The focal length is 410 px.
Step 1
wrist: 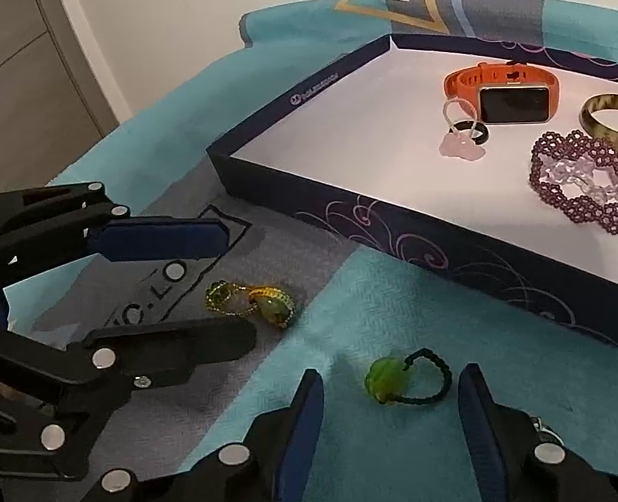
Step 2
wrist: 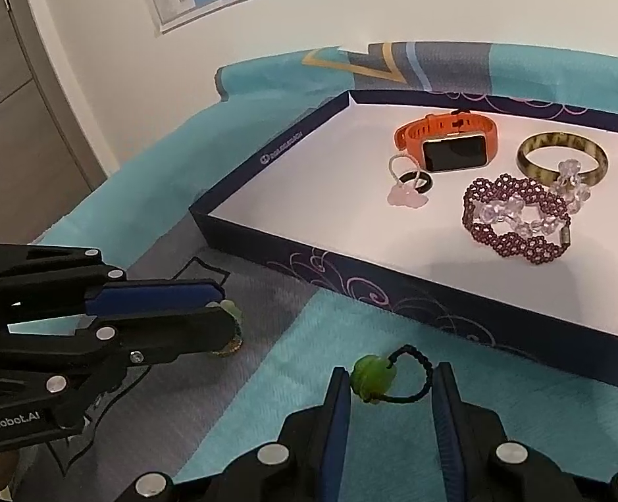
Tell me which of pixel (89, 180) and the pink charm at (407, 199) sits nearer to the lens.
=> the pink charm at (407, 199)
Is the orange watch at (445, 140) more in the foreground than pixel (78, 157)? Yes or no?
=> yes
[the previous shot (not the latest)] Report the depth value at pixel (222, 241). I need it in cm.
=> around 17.0 cm
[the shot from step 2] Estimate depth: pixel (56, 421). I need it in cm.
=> around 9.9 cm
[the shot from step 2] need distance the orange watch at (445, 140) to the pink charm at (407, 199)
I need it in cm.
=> around 4.6 cm
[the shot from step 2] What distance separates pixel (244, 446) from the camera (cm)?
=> around 15.6 cm
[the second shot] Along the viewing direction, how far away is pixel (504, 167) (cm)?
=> around 23.6 cm
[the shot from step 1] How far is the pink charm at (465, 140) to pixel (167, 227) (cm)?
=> around 15.3 cm
